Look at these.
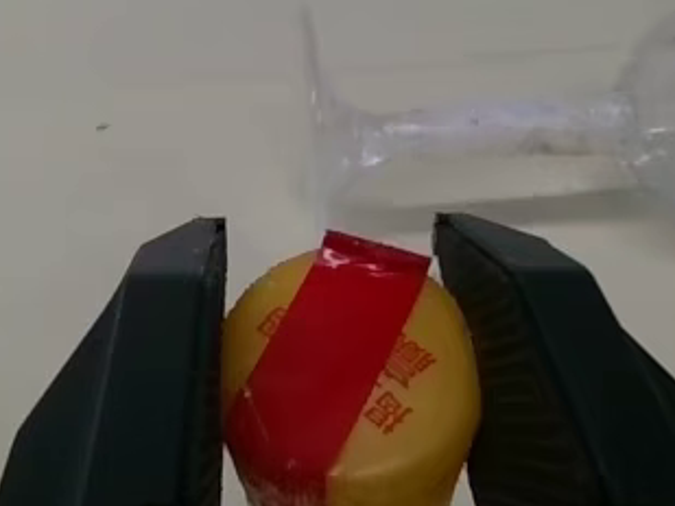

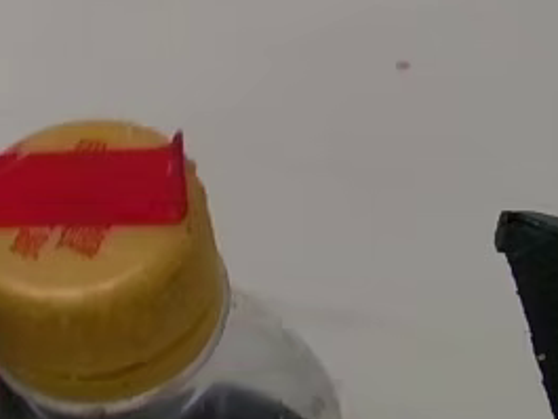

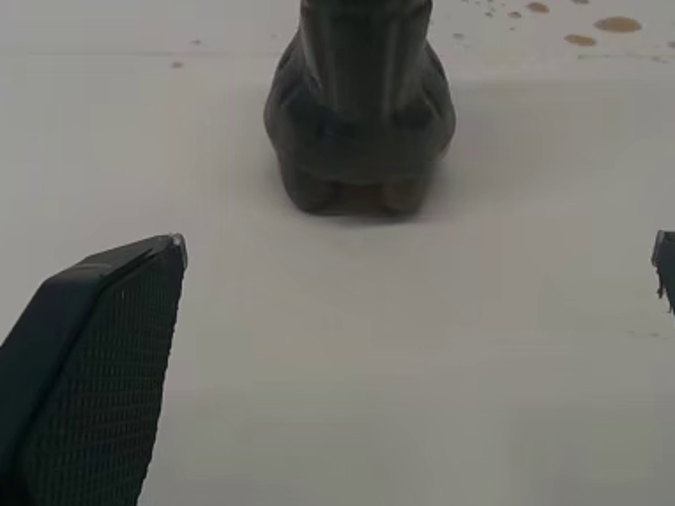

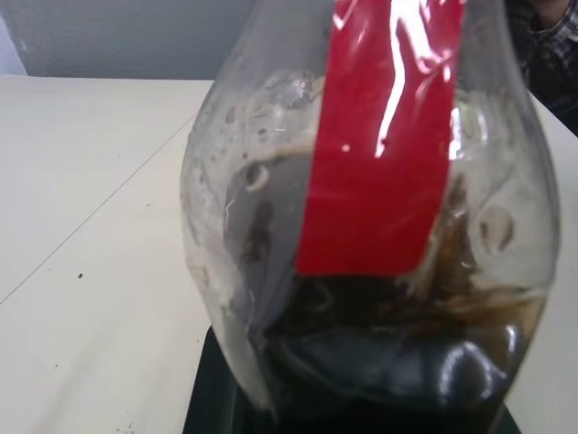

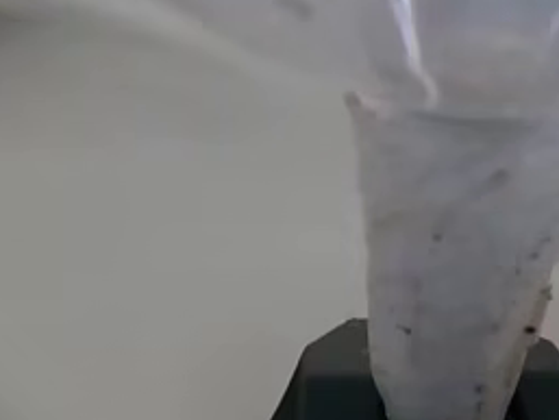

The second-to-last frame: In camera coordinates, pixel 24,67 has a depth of 652 mm.
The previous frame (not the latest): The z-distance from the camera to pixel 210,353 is 72 mm.
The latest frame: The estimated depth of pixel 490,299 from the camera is 61 mm.
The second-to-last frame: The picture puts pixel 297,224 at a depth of 151 mm.
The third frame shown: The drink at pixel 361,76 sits 191 mm from the camera.
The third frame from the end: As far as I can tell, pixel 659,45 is 309 mm from the camera.
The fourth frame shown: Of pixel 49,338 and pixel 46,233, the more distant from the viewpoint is pixel 46,233.
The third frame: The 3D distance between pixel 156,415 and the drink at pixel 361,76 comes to 124 mm.
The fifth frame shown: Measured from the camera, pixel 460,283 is 61 mm away.
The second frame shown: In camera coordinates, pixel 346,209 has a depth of 314 mm.
